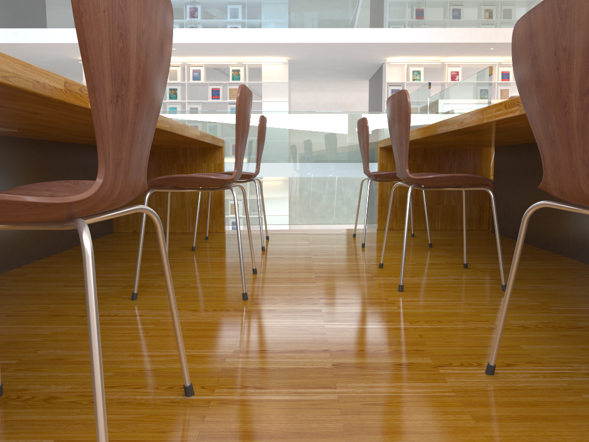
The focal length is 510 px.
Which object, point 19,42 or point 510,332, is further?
point 19,42

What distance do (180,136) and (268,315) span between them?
100 cm

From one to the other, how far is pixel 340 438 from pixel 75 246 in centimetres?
232

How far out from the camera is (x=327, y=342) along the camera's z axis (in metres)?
1.25

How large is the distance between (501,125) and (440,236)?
64.7 inches

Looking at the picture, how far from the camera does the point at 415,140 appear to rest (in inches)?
97.3

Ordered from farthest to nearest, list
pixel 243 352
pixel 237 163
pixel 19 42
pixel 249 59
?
pixel 249 59 > pixel 19 42 > pixel 237 163 > pixel 243 352

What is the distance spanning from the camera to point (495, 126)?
1640 mm

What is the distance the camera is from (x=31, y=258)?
230 centimetres

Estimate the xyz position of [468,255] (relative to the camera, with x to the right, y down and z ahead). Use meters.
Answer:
(0.84, 0.17, 2.47)

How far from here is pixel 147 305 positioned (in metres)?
1.58

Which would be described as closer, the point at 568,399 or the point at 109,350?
the point at 568,399

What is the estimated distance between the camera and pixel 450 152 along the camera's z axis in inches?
135

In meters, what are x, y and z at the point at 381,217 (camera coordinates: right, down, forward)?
(0.60, -0.03, 3.49)

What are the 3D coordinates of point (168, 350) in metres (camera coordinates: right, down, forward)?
(-0.29, 0.30, 1.19)

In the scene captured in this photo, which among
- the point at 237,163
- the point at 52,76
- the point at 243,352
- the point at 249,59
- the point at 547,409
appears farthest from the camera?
the point at 249,59

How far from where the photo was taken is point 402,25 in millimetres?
7943

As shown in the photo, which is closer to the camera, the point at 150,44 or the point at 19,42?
the point at 150,44

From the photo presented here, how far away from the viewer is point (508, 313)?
1497 millimetres

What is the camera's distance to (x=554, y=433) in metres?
0.82

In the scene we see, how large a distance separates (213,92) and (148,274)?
24.8 ft

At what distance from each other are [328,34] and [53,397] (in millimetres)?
7667

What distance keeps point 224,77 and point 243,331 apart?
1055 cm
